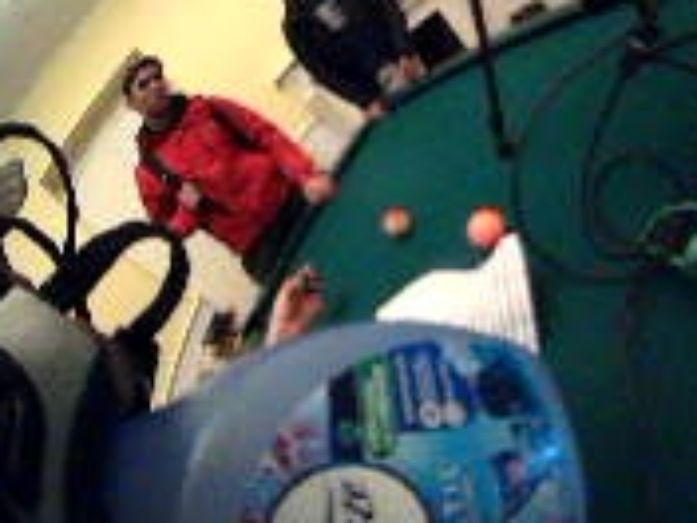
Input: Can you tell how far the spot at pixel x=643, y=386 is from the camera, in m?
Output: Around 0.20 meters.
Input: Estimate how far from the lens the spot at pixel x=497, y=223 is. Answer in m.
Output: Roughly 0.41 meters from the viewpoint.
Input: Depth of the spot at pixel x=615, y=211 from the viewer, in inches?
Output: Estimated at 12 inches.
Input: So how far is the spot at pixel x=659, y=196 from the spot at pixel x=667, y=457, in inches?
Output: Straight line: 11 inches.
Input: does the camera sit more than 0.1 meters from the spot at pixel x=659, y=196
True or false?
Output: True
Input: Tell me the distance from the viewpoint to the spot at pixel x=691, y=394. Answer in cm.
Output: It's about 16 centimeters away.
